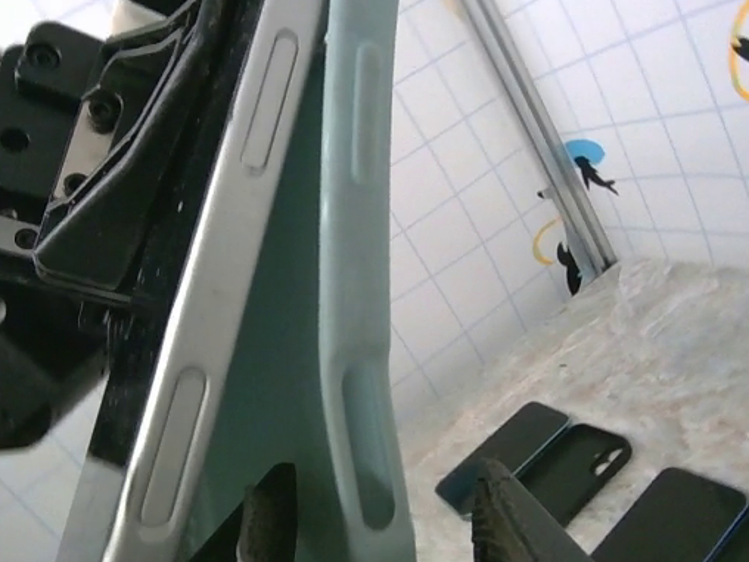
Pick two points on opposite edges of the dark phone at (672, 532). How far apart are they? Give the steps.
Real size ~ 6.6 cm
Edges: (635, 503), (708, 561)
Apparent size = sqrt((708 - 635)**2 + (561 - 503)**2) = 93 px
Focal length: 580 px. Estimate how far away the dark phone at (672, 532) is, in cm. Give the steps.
Depth = focal length * real size / apparent size = 580 * 6.6 / 93 = 41.2 cm
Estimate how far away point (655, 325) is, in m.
0.65
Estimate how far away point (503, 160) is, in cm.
82.6
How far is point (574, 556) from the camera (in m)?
0.06
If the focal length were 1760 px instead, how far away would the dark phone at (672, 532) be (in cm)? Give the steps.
Depth = focal length * real size / apparent size = 1760 * 6.6 / 93 = 124.9 cm
